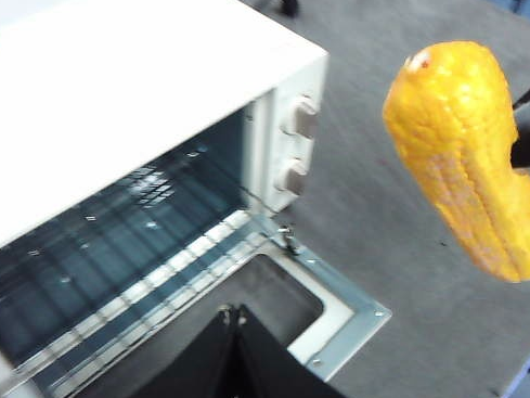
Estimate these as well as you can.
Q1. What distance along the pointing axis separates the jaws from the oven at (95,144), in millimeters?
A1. ~229 millimeters

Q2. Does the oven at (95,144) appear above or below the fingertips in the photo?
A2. above

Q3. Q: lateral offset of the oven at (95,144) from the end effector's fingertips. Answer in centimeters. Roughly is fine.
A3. 10 centimeters to the left

